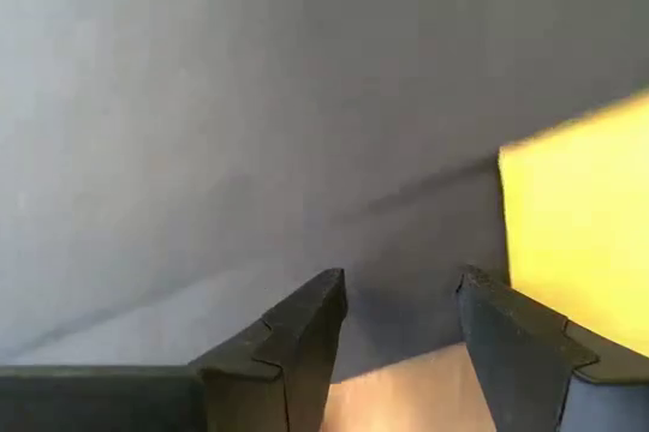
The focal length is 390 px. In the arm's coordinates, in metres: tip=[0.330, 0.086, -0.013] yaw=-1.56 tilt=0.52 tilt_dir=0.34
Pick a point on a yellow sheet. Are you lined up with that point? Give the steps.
Yellow sheet: at (623, 184)
Where the gripper would land: (399, 287)
Offset right in the picture ≈ 0.059 m
Offset up in the picture ≈ 0.026 m
Picture right, in the arm's axes = (cos(yaw), sin(yaw)) = (cos(-1.56), sin(-1.56)) = (0.011, -1.000)
Picture up, in the arm's axes = (-sin(yaw), cos(yaw)) = (1.000, 0.011)
Move = offset right × picture right + offset up × picture up = 0.059 × (0.011, -1.000) + 0.026 × (1.000, 0.011) = (0.027, -0.059) m
Goal = tip + move = (0.330, 0.086) + (0.027, -0.059) = (0.357, 0.027) m
Length of the move = √(0.027² + (-0.059)²) = 0.065 m
Lined up (within 0.02 m)? 0.065 ≥ 0.02, so no
